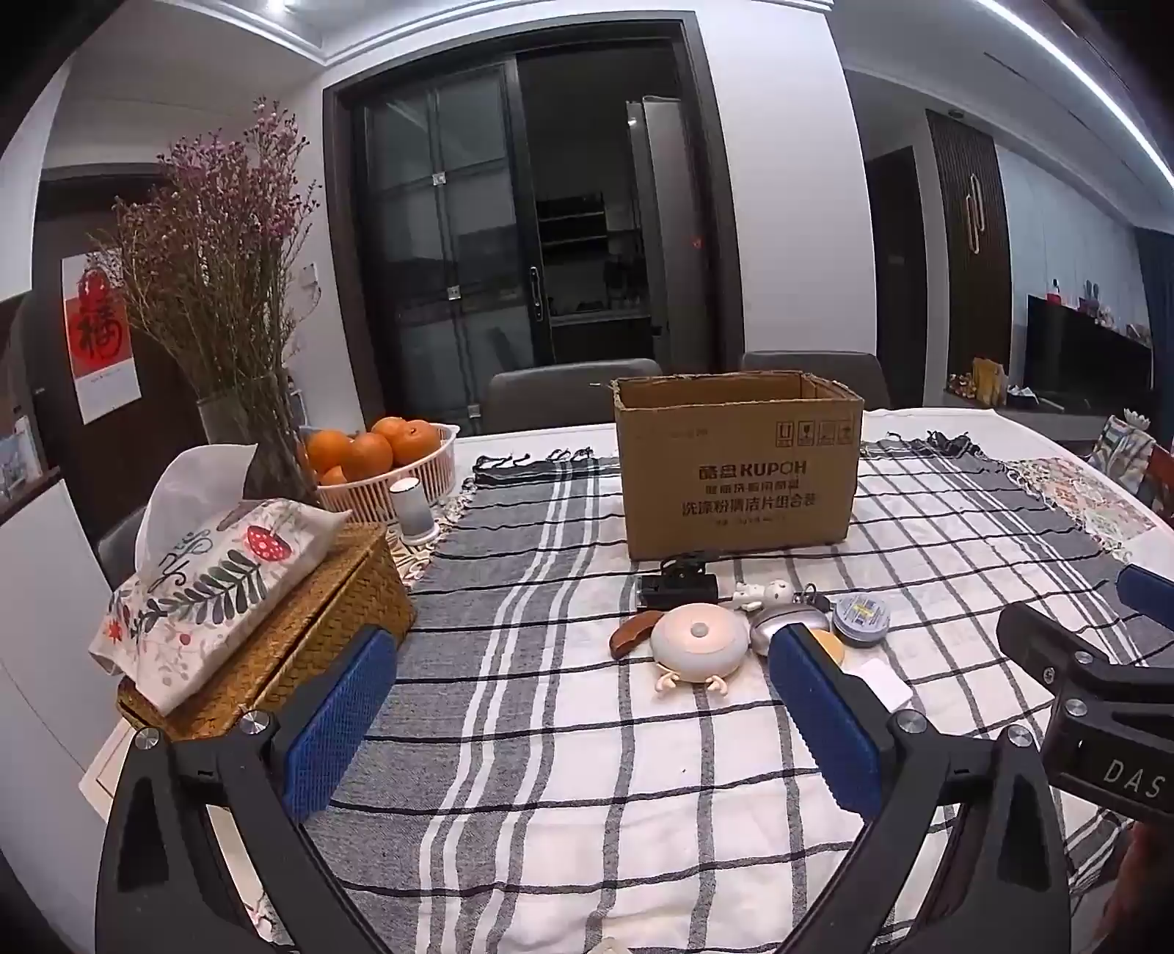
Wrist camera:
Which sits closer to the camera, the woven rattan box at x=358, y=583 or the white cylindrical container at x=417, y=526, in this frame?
Closer: the woven rattan box

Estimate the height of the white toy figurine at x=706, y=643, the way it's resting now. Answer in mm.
I'd say 33 mm.

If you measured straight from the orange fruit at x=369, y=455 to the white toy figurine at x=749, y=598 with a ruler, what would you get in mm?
I'd say 462 mm.

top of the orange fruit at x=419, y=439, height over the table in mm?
Its top is 109 mm up.

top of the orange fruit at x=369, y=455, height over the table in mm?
It reaches 115 mm.

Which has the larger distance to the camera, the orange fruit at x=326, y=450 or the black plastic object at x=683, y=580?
Looks like the orange fruit.

